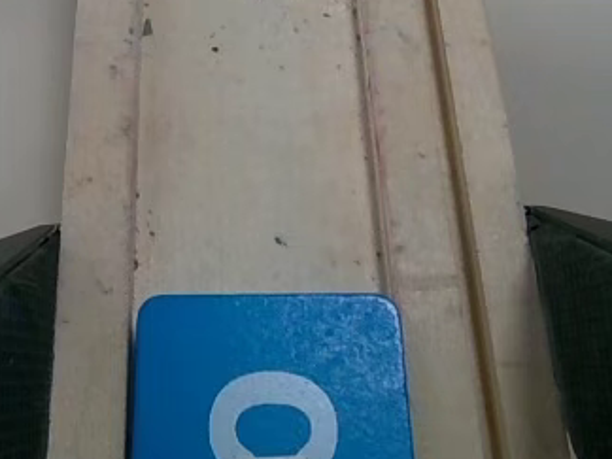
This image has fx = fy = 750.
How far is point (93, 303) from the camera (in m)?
0.096
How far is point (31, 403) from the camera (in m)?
0.084
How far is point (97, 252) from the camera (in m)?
0.099
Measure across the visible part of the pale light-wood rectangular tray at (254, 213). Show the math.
True span ≈ 6.2 cm
Endpoints: (63, 213), (522, 213)
Span in the image = 522 - 63 = 459 px
